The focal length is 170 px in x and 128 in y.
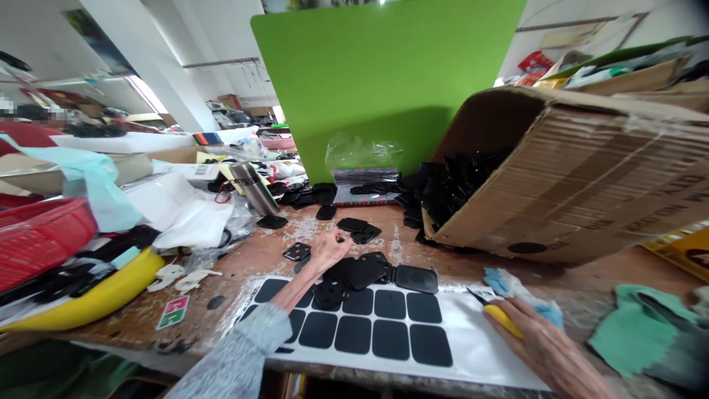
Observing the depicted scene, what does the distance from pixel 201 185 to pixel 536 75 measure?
129.04 inches

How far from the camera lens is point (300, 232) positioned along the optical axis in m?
0.515

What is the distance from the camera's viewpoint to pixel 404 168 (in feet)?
2.216

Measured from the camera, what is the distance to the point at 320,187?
2.308ft

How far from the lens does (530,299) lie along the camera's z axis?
0.962ft

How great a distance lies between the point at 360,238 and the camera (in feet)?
1.540

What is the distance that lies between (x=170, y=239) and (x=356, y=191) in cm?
53.3

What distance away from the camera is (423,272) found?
1.186 feet

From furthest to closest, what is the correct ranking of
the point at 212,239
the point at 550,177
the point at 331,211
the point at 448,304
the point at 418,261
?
the point at 331,211, the point at 212,239, the point at 418,261, the point at 448,304, the point at 550,177

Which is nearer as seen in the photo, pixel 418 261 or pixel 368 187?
pixel 418 261

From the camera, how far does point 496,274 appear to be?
0.350 m

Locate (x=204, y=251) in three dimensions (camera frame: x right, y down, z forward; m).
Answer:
(-0.381, 0.176, 0.430)

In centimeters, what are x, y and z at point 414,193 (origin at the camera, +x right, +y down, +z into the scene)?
(19.4, -2.1, 60.1)

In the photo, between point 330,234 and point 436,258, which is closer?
point 330,234

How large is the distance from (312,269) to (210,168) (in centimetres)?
58.7

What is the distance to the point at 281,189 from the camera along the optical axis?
28.28 inches

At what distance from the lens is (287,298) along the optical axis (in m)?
0.237

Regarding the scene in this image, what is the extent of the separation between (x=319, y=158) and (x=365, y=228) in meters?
0.363

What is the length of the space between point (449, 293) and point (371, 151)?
54.5cm

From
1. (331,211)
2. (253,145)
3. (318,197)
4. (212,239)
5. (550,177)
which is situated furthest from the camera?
(253,145)

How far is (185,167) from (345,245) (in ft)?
2.123

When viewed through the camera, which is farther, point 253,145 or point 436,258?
point 253,145

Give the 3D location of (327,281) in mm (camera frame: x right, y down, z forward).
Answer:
(-63, 225, 355)
